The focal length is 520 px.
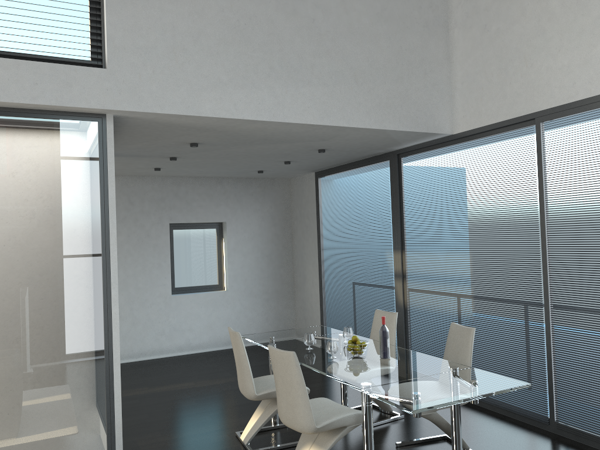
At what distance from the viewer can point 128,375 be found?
22.2 feet

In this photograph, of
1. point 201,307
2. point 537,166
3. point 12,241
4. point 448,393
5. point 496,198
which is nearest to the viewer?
point 448,393

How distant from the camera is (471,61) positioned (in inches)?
199

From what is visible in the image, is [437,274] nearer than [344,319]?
Yes

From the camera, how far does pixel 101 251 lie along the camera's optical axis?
390 centimetres

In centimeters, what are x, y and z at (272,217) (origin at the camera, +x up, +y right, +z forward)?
(12, -46, 862)

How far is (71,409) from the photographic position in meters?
3.77

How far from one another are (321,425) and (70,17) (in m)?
3.45

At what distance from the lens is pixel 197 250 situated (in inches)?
325

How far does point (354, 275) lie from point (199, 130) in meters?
3.28

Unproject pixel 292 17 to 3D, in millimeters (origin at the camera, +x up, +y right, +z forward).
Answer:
(1804, -64, 4524)

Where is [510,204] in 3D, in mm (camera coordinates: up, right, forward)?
(189, 1911, 4714)

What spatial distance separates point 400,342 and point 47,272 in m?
4.01

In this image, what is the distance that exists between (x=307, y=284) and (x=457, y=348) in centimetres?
436

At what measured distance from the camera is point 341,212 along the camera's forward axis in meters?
7.33

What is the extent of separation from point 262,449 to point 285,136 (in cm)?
282

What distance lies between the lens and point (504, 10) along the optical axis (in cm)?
469

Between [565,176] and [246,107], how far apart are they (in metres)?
2.65

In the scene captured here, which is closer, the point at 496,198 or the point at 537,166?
the point at 537,166

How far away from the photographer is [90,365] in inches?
151

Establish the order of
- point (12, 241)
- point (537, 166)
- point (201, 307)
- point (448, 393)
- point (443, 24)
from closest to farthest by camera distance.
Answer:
point (448, 393), point (12, 241), point (537, 166), point (443, 24), point (201, 307)

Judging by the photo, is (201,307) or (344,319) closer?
(344,319)

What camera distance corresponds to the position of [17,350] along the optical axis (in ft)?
11.9
